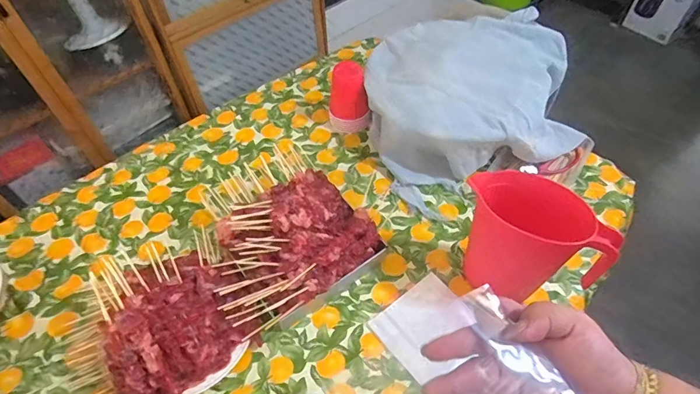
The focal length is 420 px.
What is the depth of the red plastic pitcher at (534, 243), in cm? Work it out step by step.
Edge pixels: (468, 239), (624, 239)
True span ≈ 24.7 cm
Apparent span = 624 − 468 = 156 px
Distance from the camera = focal length × true span ÷ apparent span = 420 × 24.7 ÷ 156 = 66.5 cm
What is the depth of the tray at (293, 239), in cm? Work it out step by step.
Edge pixels: (219, 308), (366, 213)
True span ≈ 32.8 cm
Apparent span = √((366 − 219)² + (308 − 213)²) = 175 px
Distance from the camera = focal length × true span ÷ apparent span = 420 × 32.8 ÷ 175 = 78.7 cm
